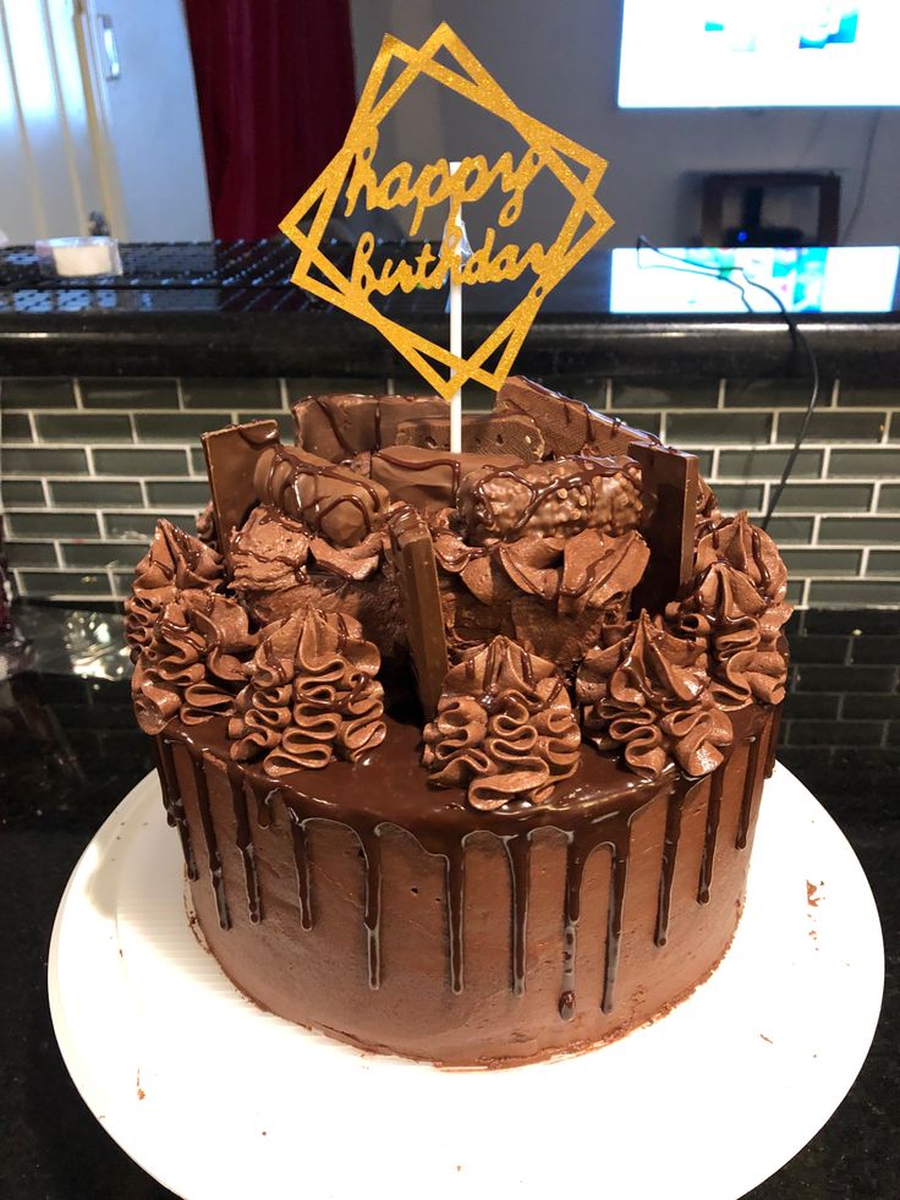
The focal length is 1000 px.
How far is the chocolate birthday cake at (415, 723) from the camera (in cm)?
33.9
